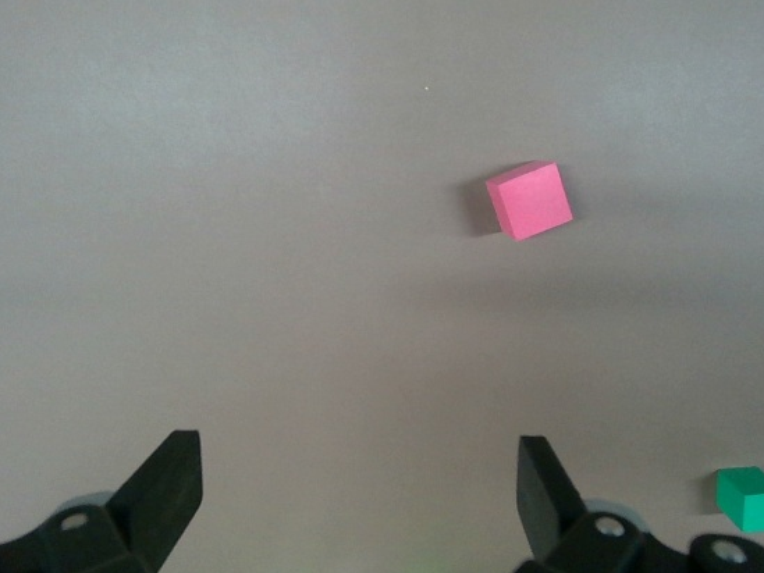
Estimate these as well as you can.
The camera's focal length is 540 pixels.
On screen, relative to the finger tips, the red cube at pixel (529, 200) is higher.
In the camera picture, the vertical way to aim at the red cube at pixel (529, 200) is up.
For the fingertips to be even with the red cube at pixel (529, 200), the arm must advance 36.2cm.
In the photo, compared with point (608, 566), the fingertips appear higher.
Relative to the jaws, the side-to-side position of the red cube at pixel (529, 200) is 13.9cm right.
